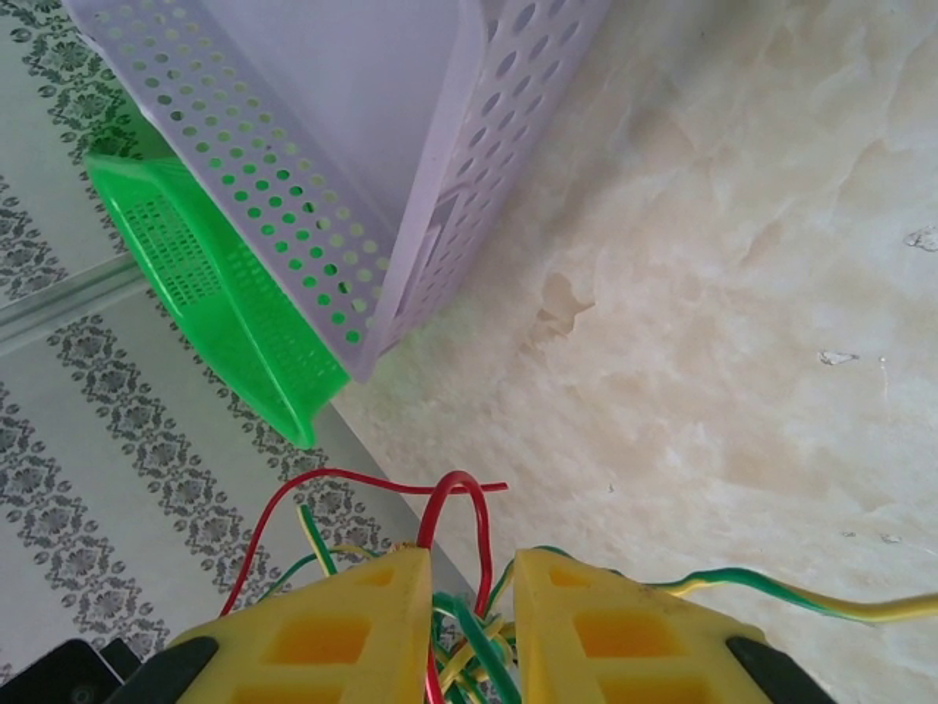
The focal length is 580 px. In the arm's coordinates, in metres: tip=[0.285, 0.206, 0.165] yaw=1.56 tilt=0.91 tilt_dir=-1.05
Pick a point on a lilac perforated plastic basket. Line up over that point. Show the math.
Lilac perforated plastic basket: pixel (359, 135)
Where the gripper would land: (879, 201)
Offset right in the picture ≈ -0.262 m
Offset up in the picture ≈ -0.083 m, ignoring height (the point only appears above the landing spot because of the viewpoint)
Picture right, in the arm's axes = (cos(yaw), sin(yaw)) = (cos(1.56), sin(1.56)) = (0.011, 1.000)
Picture up, in the arm's axes = (-sin(yaw), cos(yaw)) = (-1.000, 0.011)
Move = offset right * picture right + offset up * picture up = -0.262 * (0.011, 1.000) + (-0.083) * (-1.000, 0.011) = (0.080, -0.263) m
Goal = tip + move = (0.285, 0.206) + (0.080, -0.263) = (0.365, -0.057) m
Length of the move = sqrt(0.080^2 + (-0.263)^2) = 0.275 m
Lined up before moving (within 0.02 m)? 0.275 >= 0.02, so no
